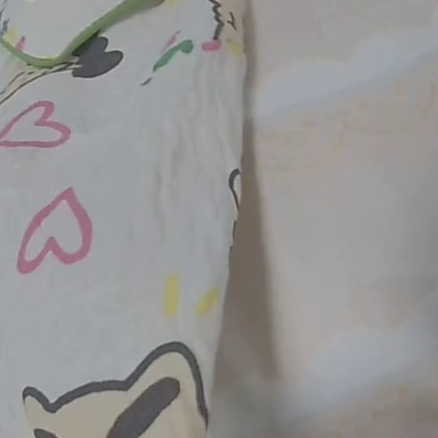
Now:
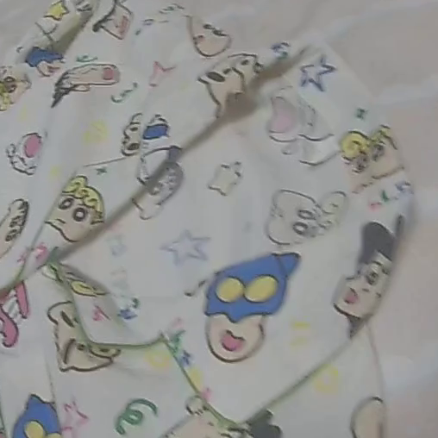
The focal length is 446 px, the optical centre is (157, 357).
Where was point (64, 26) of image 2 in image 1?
out of view
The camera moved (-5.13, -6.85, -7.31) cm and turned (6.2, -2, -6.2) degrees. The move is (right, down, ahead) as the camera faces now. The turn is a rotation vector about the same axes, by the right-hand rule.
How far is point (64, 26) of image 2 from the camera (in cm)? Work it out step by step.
Match in image 1: out of view, so can't triangulate
Depth by eye ≈ 34.7 cm
